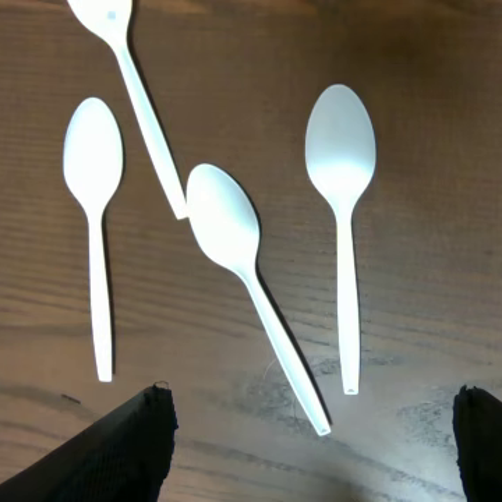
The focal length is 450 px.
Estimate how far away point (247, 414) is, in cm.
26.9
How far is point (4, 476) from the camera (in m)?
0.299
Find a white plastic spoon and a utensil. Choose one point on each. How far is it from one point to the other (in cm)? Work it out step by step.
White plastic spoon: at (92, 141), depth: about 26.1 cm
Utensil: at (340, 144), depth: about 24.2 cm
Difference across the image: about 14.3 cm
Depth difference = 26.1 - 24.2 = 1.9 cm
Distance = sqrt(difference across the image^2 + depth difference^2) = sqrt(14.3^2 + 1.9^2) = 14.4 cm
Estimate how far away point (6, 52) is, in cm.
26.4
